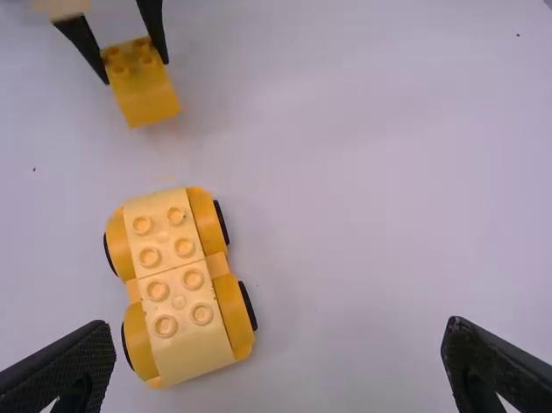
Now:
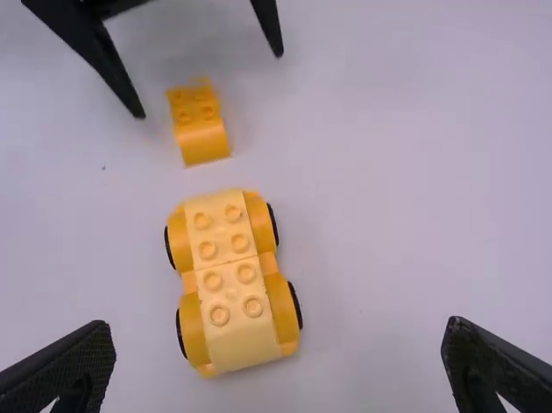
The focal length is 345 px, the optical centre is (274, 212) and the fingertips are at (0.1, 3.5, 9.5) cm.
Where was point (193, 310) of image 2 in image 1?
[138, 322]
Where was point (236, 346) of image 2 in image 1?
[185, 356]
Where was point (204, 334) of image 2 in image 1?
[150, 347]
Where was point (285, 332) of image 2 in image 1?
[237, 337]
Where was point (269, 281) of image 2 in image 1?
[218, 285]
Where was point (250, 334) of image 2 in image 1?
[199, 343]
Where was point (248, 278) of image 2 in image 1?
[195, 284]
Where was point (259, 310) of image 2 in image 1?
[208, 317]
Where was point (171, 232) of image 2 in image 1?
[110, 239]
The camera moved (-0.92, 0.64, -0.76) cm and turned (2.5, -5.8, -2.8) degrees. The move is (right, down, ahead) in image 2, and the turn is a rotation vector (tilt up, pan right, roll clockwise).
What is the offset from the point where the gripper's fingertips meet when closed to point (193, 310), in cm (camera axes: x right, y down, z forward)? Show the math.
In image 1: (138, 322)
Lens distortion: small
Without the rotation = (138, 322) rotated by (-2.5, 5.8, 2.8) degrees = (170, 329)
Shift in x = 170 − 193 = -23 px
Pixels from centre = 170 − 274 = -104 px
Depth = (focal length × move right − pixels from centre × move ahead) / shift = (345 × (-0.92) − (-104) × (-0.76)) / (-23) = (-317.4 − 79.04) / (-23) = -396.44 / (-23) = 17.2 cm
Right of the camera = (x − centre x) × depth / focal length = (193 − 274) × 17.2 / 345 = -4.0 cm
Down from the camera = (y − centre y) × depth / focal length = (310 − 212) × 17.2 / 345 = 4.9 cm
From the fingertips = (right, down, depth) − fingertips = (-4.0, 4.9, 17.2) − (0.1, 3.5, 9.5) = (-4.1, 1.4, 7.7) cm
Between the fingers? no
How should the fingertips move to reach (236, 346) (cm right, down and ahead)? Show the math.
In image 1: (185, 356)
Lens distortion: small
Without the rotation = (185, 356) rotated by (-2.5, 5.8, 2.8) degrees = (213, 367)
Shift in x = 213 − 236 = -23 px
Pixels from centre = 213 − 274 = -61 px
Depth = (focal length × move right − pixels from centre × move ahead) / shift = (345 × (-0.92) − (-61) × (-0.76)) / (-23) = (-317.4 − 46.36) / (-23) = -363.76 / (-23) = 15.8 cm
Right of the camera = (x − centre x) × depth / focal length = (236 − 274) × 15.8 / 345 = -1.7 cm
Down from the camera = (y − centre y) × depth / focal length = (346 − 212) × 15.8 / 345 = 6.1 cm
From the fingertips = (right, down, depth) − fingertips = (-1.7, 6.1, 15.8) − (0.1, 3.5, 9.5) = (-1.8, 2.6, 6.3) cm
Between the fingers? no
